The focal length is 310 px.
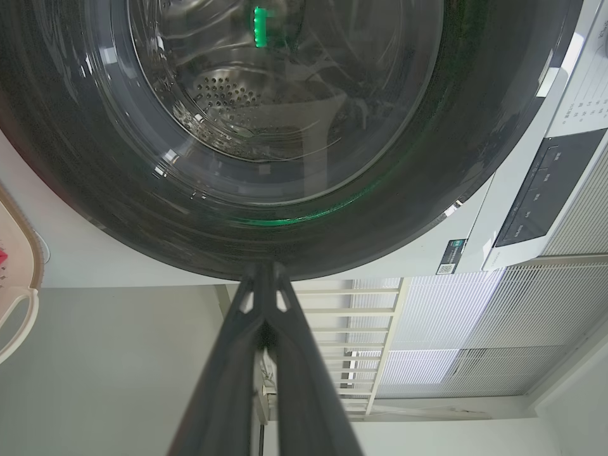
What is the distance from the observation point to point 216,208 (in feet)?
1.093

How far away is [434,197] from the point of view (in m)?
0.321

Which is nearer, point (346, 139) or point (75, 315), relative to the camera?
point (346, 139)

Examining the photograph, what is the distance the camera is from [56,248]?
387mm

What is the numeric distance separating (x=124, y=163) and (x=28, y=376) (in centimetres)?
48.4

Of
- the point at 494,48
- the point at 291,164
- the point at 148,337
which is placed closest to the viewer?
the point at 494,48

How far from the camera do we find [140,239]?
32.7cm

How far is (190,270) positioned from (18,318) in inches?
9.24

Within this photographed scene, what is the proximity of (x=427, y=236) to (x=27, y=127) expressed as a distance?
1.493ft

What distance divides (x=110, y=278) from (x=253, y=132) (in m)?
0.319

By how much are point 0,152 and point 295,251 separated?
13.99 inches

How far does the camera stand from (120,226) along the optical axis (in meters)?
0.314

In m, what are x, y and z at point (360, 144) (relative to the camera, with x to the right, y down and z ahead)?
(0.060, -0.090, 0.335)

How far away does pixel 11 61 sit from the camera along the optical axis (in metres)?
0.211

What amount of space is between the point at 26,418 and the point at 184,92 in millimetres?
616

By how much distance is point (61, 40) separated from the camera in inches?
8.61

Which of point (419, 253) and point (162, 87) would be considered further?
point (419, 253)

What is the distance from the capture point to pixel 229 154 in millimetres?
347

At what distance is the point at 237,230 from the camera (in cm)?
34.3

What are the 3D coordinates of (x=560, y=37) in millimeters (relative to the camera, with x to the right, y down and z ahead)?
(196, -146, 242)

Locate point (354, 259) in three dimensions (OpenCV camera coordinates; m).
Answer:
(0.057, 0.036, 0.361)

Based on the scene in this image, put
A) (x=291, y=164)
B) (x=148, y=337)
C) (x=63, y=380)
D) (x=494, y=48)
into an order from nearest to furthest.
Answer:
(x=494, y=48) < (x=291, y=164) < (x=63, y=380) < (x=148, y=337)

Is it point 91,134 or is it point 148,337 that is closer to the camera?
point 91,134
